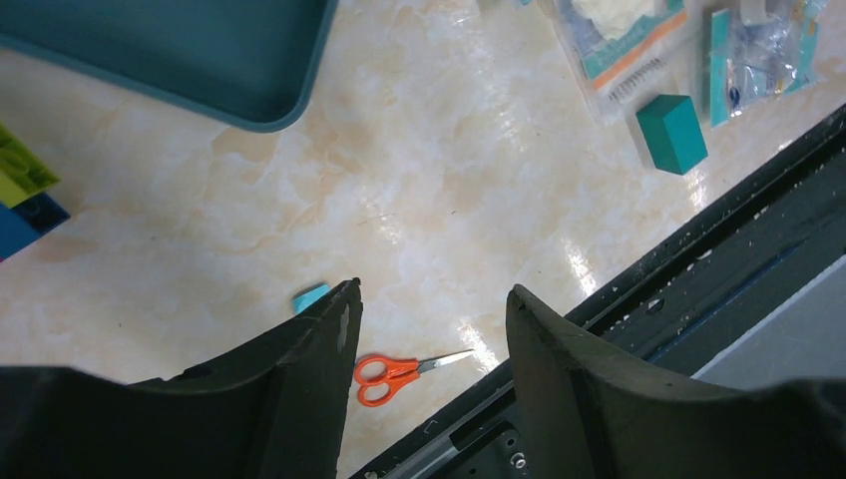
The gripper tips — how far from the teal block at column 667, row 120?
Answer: 9.1in
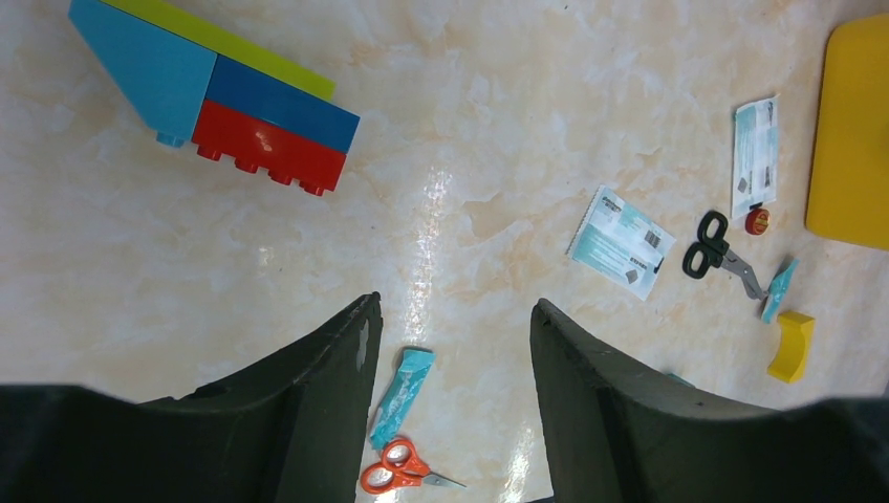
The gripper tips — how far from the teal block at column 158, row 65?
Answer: 5.9in
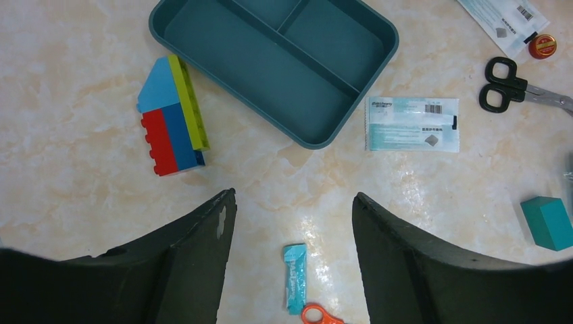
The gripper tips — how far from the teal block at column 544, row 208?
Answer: 11.9in
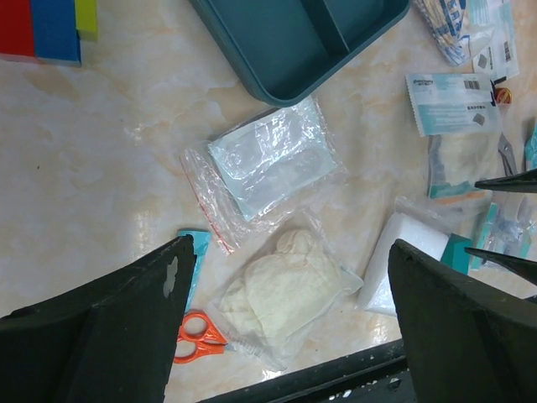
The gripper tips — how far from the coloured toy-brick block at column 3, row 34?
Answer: 6.8in
